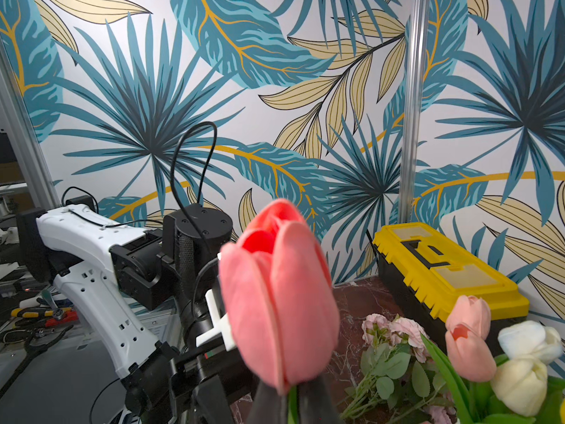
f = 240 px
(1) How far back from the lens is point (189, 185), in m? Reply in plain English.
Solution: Along the camera's viewing axis, point (189, 185) is 0.668 m out.
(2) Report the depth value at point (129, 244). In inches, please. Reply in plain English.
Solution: In camera coordinates, point (129, 244) has a depth of 12.6 in.
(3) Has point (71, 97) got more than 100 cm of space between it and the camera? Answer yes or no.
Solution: No
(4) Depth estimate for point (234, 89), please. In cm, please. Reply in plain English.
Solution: Point (234, 89) sits 61.9 cm from the camera.
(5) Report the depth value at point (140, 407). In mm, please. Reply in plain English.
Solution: The depth of point (140, 407) is 401 mm.
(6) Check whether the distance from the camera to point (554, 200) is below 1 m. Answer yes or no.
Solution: Yes
